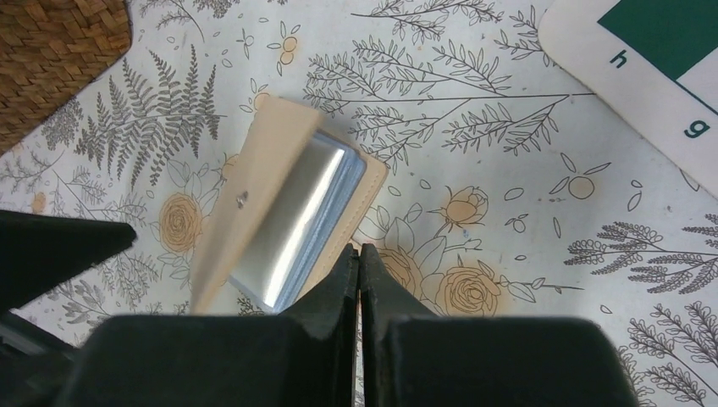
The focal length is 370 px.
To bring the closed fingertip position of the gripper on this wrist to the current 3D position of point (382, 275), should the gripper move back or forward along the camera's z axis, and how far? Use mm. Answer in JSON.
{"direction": "back", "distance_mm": 41}

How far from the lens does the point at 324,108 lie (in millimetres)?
199

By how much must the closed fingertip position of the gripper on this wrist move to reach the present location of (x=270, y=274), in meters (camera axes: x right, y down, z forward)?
(-0.042, 0.013, 0.022)

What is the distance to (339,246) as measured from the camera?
0.582 feet

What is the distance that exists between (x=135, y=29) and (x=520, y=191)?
0.962ft

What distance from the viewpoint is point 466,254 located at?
16.4 centimetres

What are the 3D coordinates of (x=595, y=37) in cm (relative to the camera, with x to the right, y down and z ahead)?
(9.5, -6.9, 14.7)

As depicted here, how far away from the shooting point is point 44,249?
0.583 feet

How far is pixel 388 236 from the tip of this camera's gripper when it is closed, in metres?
0.034

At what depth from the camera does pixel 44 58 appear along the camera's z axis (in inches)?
9.97

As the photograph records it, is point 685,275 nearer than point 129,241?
Yes

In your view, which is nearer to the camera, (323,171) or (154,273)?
(323,171)

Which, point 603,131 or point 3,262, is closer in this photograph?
point 603,131

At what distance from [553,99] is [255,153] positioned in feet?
0.438

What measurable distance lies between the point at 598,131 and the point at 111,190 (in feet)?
1.020

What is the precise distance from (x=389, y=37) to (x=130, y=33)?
211 mm

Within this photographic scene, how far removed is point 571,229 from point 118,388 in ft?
0.518

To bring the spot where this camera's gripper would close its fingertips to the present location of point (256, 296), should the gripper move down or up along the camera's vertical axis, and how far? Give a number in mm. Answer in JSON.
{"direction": "down", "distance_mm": 24}

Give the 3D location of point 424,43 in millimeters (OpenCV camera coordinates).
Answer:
(30, -80, 178)

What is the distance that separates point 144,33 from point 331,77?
169 mm

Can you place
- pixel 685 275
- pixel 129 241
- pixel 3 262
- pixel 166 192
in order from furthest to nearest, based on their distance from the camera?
1. pixel 166 192
2. pixel 129 241
3. pixel 3 262
4. pixel 685 275

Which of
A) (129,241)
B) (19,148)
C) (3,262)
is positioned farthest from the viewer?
(19,148)

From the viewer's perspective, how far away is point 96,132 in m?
0.284

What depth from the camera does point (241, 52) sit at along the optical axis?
0.742 ft

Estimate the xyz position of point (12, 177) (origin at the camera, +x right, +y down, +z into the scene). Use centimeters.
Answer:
(-32.2, -2.8, 33.3)

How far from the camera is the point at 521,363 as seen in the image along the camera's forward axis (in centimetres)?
3.1

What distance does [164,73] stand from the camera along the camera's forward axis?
0.255 metres
